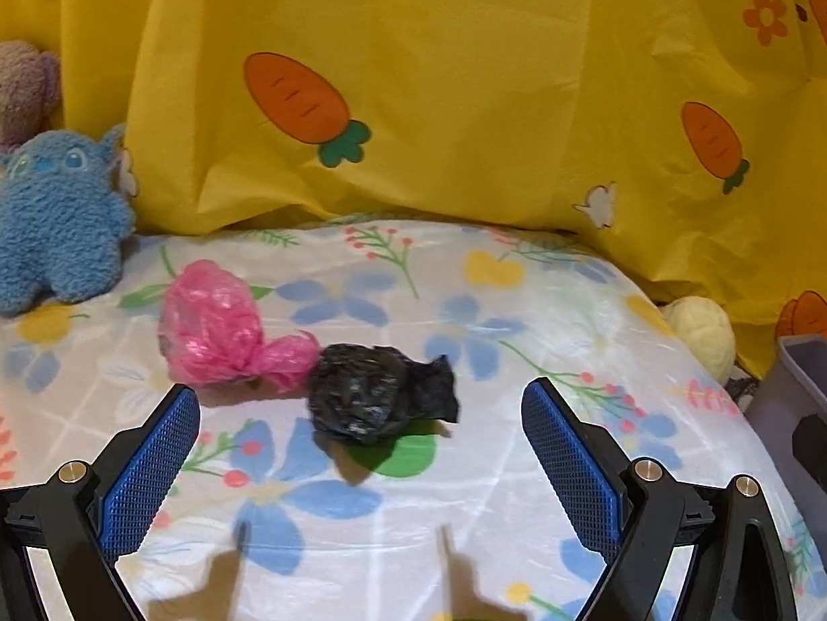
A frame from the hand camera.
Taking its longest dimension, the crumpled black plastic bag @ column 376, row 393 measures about 89 mm.
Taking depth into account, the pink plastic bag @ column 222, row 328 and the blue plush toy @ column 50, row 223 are 238 mm apart.
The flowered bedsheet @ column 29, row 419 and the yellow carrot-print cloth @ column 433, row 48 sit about 467 mm from each other.
